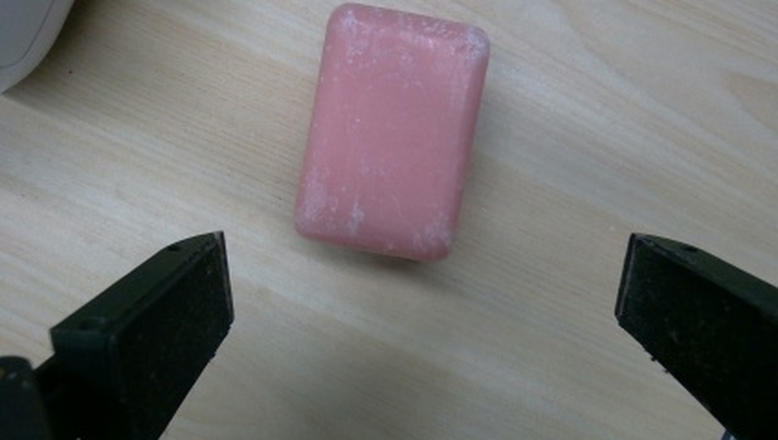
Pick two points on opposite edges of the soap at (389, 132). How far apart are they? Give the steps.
Physical size ≈ 5.1 cm
Endpoints: (312, 118), (471, 147)
Size in pixels = √((471 - 312)² + (147 - 118)²) = 162 px
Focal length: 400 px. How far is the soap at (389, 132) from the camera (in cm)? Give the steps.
Distance from the camera = focal length × physical size / size in pixels = 400 × 5.1 / 162 = 12.6 cm
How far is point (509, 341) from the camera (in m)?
0.157
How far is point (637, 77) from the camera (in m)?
0.152
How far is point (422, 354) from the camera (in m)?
0.158
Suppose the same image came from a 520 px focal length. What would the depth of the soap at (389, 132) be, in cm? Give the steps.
Distance from the camera = focal length × physical size / size in pixels = 520 × 5.1 / 162 = 16.4 cm
